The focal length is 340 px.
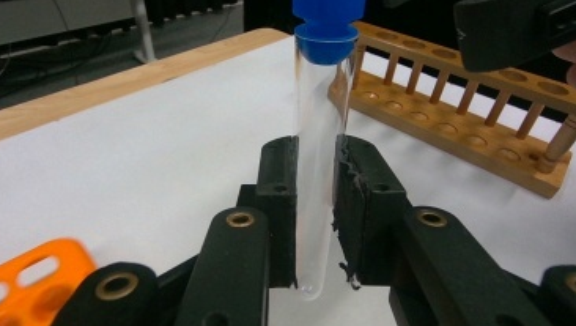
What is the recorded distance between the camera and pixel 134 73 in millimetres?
468

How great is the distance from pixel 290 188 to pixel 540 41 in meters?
0.089

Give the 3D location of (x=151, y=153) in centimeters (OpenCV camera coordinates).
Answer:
(-12.6, -0.9, 31.5)

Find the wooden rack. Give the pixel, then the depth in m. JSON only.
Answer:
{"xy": [460, 118], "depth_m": 0.366}

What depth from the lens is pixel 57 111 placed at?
0.389m

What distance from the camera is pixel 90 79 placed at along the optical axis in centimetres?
161.3

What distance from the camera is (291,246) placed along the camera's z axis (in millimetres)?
80

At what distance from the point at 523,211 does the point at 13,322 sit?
35.1cm

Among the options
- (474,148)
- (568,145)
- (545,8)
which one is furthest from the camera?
(474,148)

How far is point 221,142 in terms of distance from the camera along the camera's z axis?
333mm

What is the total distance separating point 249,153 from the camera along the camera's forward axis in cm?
32.4

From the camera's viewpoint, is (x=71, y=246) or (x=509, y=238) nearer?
(x=71, y=246)

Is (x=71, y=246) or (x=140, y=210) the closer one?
(x=71, y=246)

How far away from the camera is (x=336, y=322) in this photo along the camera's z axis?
0.210 meters

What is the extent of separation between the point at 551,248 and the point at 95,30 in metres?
2.252

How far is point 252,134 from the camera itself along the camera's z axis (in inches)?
13.61

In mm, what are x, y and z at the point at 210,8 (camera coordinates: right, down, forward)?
(-547, -1083, 2358)

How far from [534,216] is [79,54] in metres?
2.099

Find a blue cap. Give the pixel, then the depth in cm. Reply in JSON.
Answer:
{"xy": [328, 0], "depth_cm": 5.9}

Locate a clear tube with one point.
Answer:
[320, 161]
